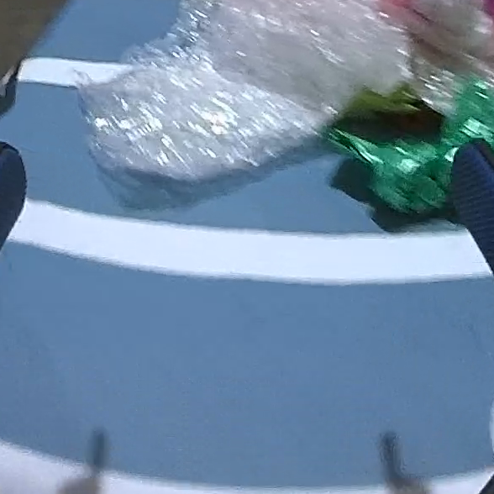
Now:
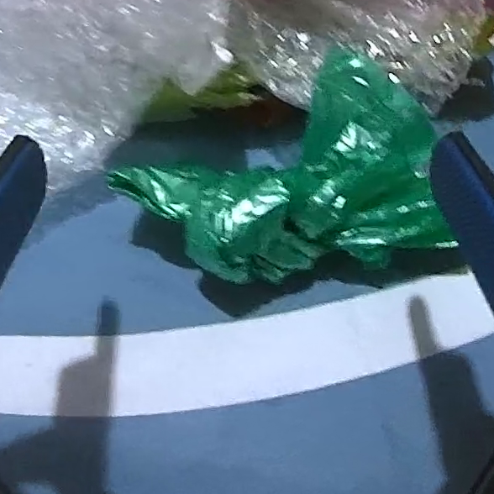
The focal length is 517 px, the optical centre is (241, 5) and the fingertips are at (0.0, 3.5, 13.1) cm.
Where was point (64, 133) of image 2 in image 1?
[294, 112]
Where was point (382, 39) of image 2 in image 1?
out of view
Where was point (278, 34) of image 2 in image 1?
[433, 70]
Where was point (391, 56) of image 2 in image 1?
out of view
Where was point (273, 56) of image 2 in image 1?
[430, 82]
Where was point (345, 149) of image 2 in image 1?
[470, 133]
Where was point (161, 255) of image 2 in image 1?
[347, 193]
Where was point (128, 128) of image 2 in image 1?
[339, 112]
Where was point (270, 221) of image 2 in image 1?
[425, 170]
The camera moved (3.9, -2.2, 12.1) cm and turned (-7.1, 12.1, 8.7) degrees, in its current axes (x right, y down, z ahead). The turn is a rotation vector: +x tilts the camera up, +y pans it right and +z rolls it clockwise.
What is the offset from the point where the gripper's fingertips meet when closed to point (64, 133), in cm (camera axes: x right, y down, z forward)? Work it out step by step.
Same point in image 1: (294, 112)
Lens distortion: too large to triangulate
Estimated depth ~ 17.5 cm
Right of the camera ~ -6.4 cm
Down from the camera ~ 4.6 cm
Offset = (right, down, depth) - fingertips = (-6.4, 4.6, 17.5) - (0.0, 3.5, 13.1) = (-6.4, 1.1, 4.4) cm
If I closed now, would that point be between the fingertips? no
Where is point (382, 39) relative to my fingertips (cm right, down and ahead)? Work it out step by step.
Same point in image 1: out of view, so can't triangulate
Estimated depth ~ 18.4 cm
Right of the camera ~ 5.2 cm
Down from the camera ~ 1.3 cm
Offset = (right, down, depth) - fingertips = (5.2, 1.3, 18.4) - (0.0, 3.5, 13.1) = (5.2, -2.2, 5.3) cm
If I closed now, would that point be between the fingertips? no
